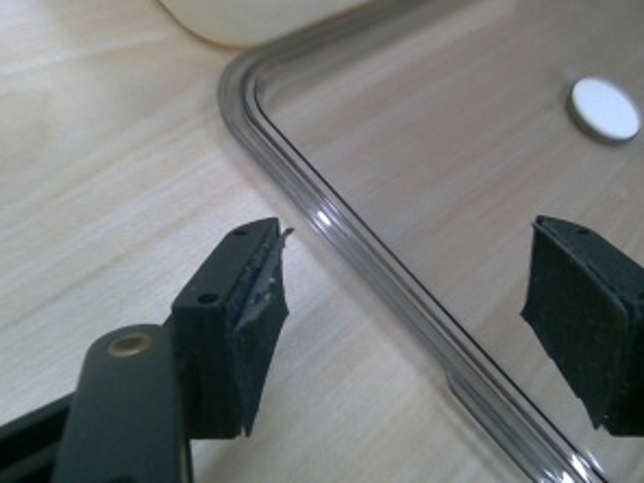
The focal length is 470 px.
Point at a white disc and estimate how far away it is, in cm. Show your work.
Pixel: (603, 109)
Edges: (571, 90), (636, 133)
Apparent size = √((636 − 571)² + (133 − 90)²) = 78 px
Real size ≈ 3.7 cm
Distance from the camera = focal length × real size ÷ apparent size = 470 × 3.7 ÷ 78 = 22.3 cm
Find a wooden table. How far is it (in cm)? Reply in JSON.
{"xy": [40, 157], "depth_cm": 14.2}
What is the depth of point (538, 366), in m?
0.155
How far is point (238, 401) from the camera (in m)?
0.072
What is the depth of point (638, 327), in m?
0.068
